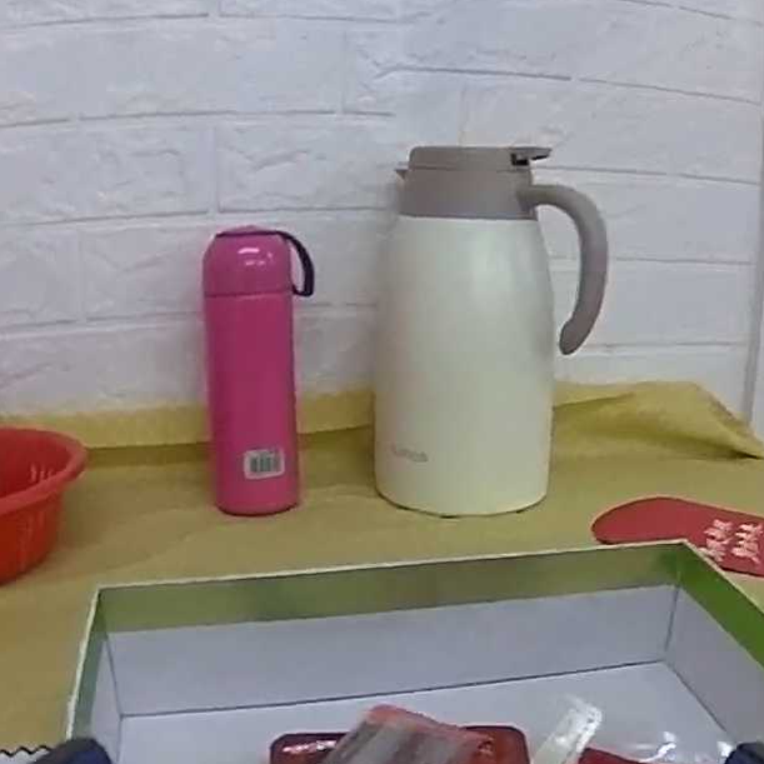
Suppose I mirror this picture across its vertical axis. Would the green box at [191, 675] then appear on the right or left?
Right
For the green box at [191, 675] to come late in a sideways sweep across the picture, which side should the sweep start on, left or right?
Right
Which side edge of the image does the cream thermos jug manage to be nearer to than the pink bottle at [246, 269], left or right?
Right
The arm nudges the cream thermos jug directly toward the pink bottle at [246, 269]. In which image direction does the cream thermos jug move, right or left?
Left
